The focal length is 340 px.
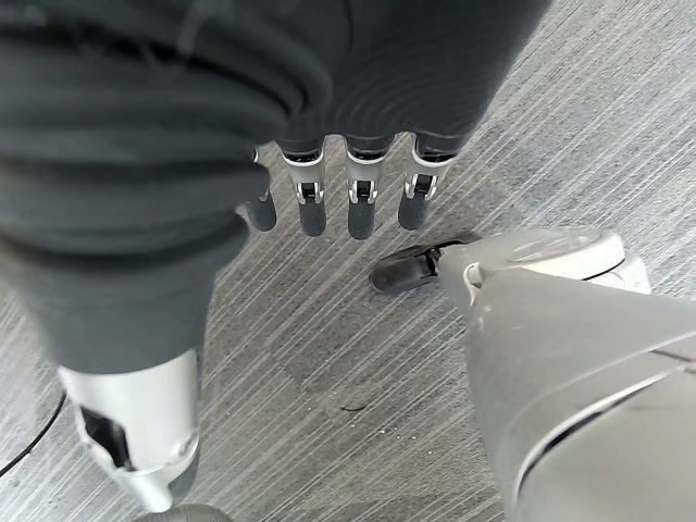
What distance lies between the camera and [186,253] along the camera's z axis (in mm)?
52

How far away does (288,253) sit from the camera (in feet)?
2.09

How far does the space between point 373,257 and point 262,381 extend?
0.34m

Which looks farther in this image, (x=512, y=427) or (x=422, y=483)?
(x=422, y=483)

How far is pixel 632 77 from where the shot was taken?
1.570 ft

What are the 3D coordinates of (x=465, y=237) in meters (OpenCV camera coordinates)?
(0.223, -0.069, 0.565)

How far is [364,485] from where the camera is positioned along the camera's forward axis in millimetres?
684

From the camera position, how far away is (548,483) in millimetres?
138

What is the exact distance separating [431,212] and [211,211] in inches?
22.00

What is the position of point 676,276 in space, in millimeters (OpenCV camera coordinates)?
(518, -4, 509)

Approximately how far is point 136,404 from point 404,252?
1.744ft

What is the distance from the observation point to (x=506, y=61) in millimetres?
74

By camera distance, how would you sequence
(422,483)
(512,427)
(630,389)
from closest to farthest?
(630,389), (512,427), (422,483)

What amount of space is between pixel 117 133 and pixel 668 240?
2.304ft

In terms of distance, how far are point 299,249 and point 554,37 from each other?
0.50 meters

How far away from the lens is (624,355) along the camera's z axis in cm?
15.3

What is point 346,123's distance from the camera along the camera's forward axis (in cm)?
8.3

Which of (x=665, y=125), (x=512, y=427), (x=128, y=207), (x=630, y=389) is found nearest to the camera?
(x=128, y=207)

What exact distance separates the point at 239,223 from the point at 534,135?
59.4cm

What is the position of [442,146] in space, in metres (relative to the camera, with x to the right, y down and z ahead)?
(0.048, -0.057, 0.148)

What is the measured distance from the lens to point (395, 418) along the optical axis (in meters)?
0.65

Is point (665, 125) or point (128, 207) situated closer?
point (128, 207)

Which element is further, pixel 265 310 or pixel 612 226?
pixel 265 310
